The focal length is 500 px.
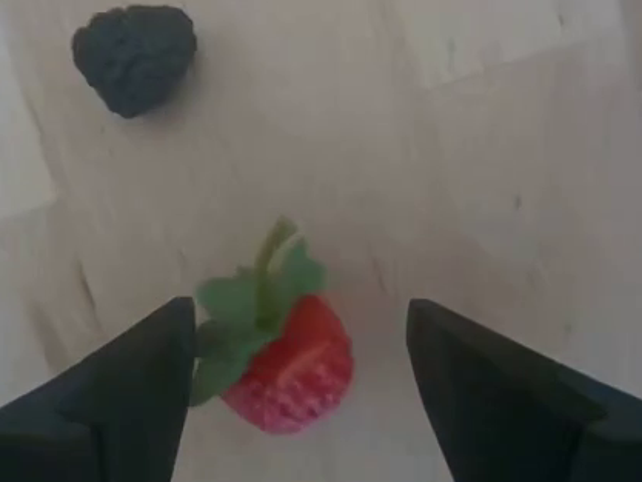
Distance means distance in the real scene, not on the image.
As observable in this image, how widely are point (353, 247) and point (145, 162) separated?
58 mm

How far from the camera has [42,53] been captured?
4.90 inches

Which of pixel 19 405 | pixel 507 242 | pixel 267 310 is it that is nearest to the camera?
pixel 19 405

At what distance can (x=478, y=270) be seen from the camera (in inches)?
5.03

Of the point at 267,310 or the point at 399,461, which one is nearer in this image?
the point at 267,310

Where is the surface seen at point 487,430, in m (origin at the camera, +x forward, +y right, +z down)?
(0.081, 0.025, 0.029)

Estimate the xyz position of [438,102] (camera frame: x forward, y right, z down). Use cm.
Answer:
(12.5, 2.8, -3.4)

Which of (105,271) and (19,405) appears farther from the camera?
(105,271)

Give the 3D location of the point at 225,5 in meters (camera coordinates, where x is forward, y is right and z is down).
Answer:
(0.123, -0.024, -0.059)

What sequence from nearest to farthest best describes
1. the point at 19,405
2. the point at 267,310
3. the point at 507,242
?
the point at 19,405, the point at 267,310, the point at 507,242

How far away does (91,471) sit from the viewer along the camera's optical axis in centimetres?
4.8

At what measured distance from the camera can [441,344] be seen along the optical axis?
9.3cm

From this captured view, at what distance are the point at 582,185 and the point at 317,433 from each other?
9.0 cm

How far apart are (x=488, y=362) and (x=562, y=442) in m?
0.016

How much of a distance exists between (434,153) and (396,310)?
0.040m

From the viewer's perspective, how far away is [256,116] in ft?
0.411

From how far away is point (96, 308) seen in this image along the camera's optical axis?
130mm

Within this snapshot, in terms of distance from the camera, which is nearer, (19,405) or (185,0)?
(19,405)

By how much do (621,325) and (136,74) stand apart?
129 mm

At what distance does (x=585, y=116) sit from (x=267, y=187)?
78mm

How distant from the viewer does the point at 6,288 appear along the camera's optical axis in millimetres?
130

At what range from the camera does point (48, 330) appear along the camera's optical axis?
0.131m

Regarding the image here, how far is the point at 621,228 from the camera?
12.7 cm
